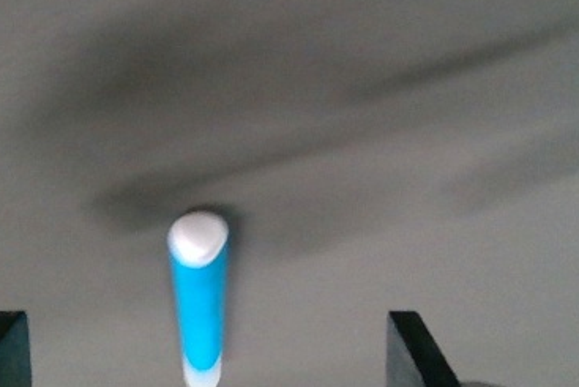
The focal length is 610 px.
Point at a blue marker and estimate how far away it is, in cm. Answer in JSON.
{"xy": [197, 237], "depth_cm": 15.7}
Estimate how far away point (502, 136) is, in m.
0.144
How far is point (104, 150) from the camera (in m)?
0.139
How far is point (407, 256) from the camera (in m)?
0.190
